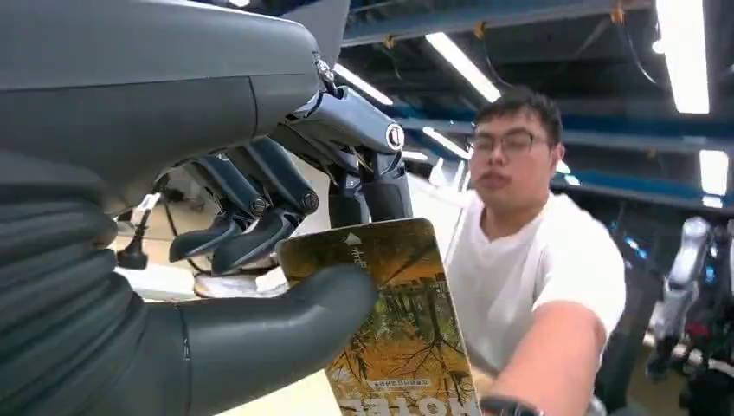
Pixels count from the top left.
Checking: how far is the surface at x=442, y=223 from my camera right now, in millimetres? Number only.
593
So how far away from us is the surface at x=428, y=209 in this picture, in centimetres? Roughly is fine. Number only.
56
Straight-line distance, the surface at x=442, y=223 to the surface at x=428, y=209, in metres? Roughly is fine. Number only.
0.04
